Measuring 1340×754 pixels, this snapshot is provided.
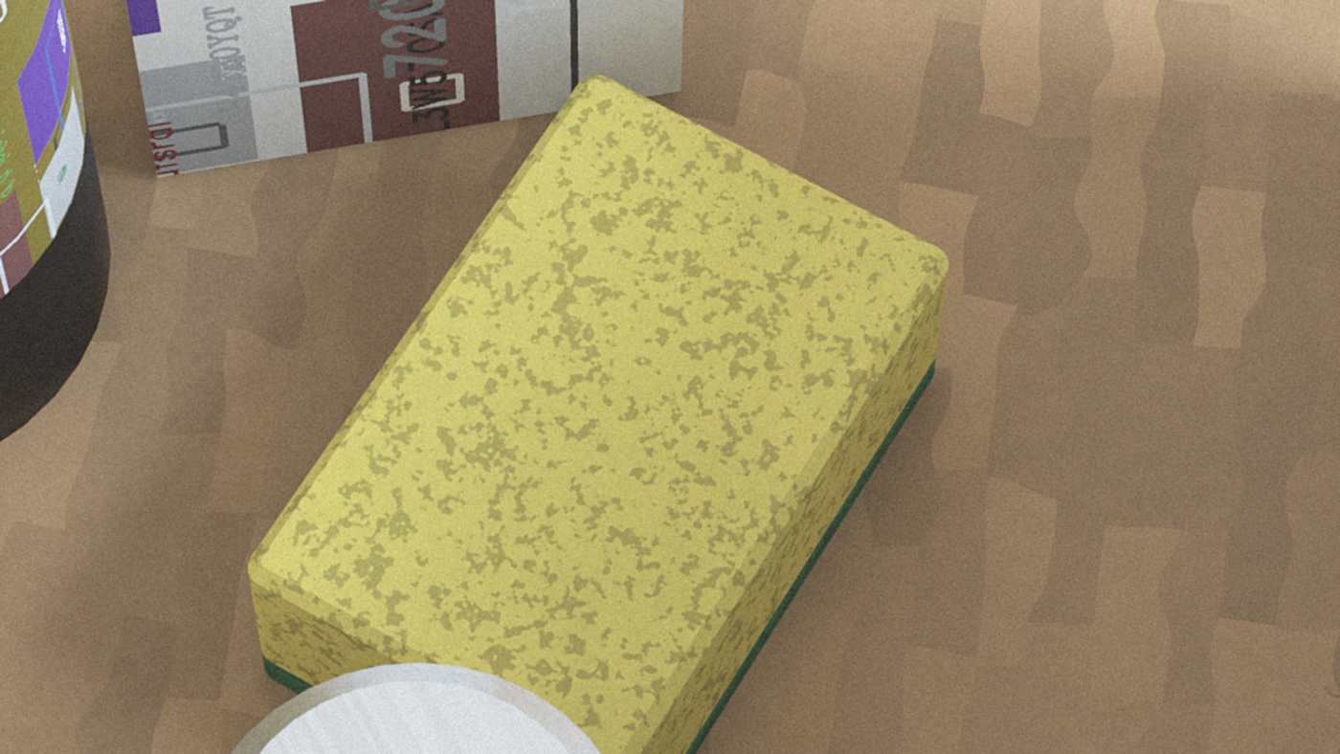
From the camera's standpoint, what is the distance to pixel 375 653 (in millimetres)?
663

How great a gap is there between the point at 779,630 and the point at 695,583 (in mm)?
41

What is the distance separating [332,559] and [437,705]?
116mm

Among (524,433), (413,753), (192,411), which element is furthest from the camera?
(192,411)

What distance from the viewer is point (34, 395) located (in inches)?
28.07

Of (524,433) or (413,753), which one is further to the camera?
(524,433)

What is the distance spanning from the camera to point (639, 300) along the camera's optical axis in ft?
2.248

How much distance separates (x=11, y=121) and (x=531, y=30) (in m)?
0.100

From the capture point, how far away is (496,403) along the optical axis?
67.7 centimetres

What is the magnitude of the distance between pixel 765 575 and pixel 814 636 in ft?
0.099

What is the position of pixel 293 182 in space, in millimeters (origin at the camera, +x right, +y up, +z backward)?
(-59, 31, -737)

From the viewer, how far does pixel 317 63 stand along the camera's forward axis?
0.715 m

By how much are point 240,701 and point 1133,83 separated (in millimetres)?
175

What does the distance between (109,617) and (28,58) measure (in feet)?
0.321

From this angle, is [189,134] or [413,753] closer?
[413,753]

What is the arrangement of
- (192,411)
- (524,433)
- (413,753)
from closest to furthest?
(413,753)
(524,433)
(192,411)

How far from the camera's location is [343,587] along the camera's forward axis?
66.4cm

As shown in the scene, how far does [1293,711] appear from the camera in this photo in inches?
27.48

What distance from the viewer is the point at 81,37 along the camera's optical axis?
748mm

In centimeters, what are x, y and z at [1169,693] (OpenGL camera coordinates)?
(7.4, -4.7, -69.9)

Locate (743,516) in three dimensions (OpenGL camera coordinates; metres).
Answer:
(0.010, -0.020, -0.670)

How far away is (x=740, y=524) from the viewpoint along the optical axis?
2.195 feet
